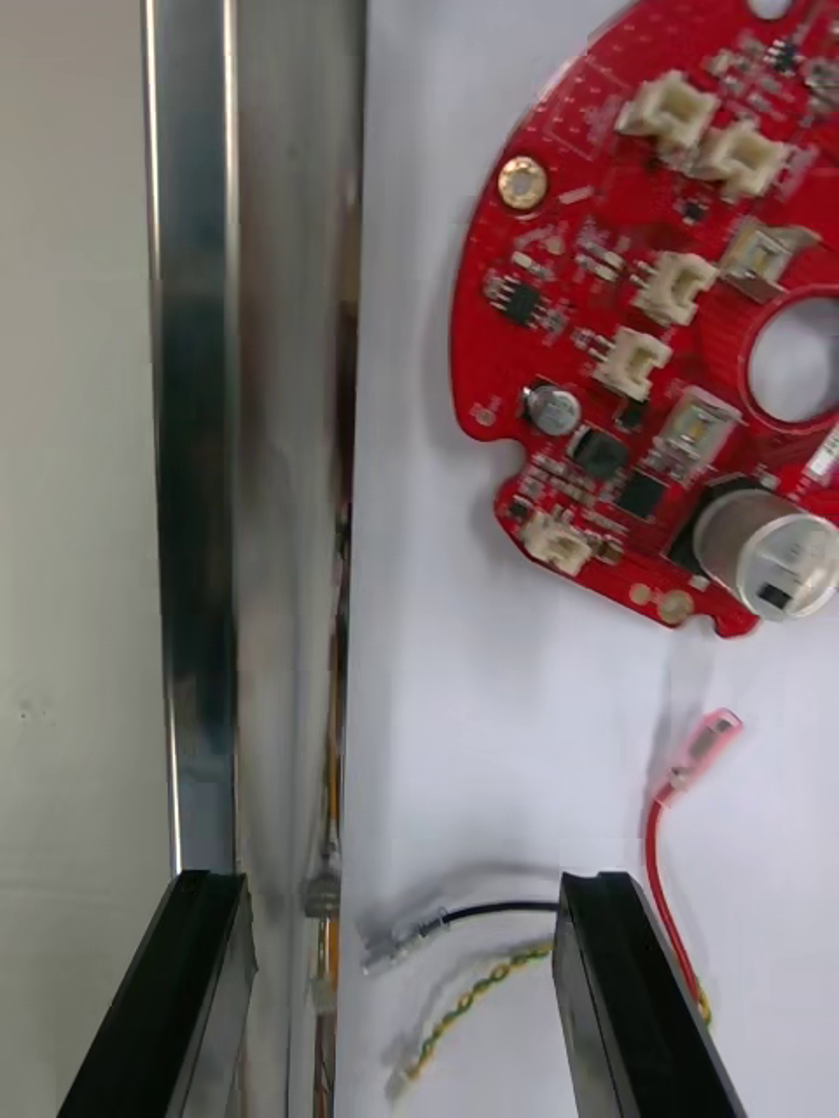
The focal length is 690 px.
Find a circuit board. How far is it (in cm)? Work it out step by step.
Pixel: (616, 285)
Opposite edges: (453, 317), (771, 317)
Apparent size = 771 - 453 = 318 px
Actual size: about 4.5 cm
Distance from the camera = focal length * actual size / apparent size = 690 * 4.5 / 318 = 9.8 cm
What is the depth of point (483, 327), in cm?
9.5
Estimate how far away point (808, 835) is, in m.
0.13
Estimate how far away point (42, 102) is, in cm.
10.4
